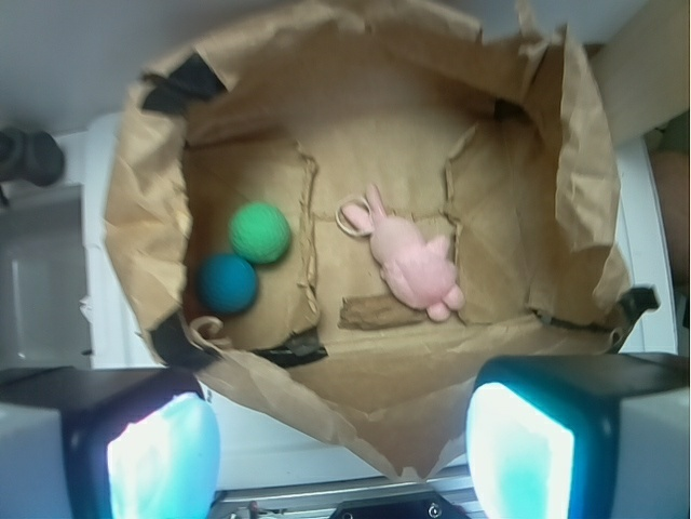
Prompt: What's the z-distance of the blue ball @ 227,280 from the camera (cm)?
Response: Roughly 23 cm

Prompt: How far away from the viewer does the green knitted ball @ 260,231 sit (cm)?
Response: Roughly 23 cm

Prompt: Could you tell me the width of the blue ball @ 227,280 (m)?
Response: Roughly 0.04 m

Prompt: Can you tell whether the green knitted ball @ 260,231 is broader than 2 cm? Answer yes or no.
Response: Yes

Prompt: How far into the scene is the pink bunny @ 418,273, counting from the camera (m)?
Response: Roughly 0.23 m

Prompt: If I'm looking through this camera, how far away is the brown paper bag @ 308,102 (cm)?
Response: Roughly 26 cm

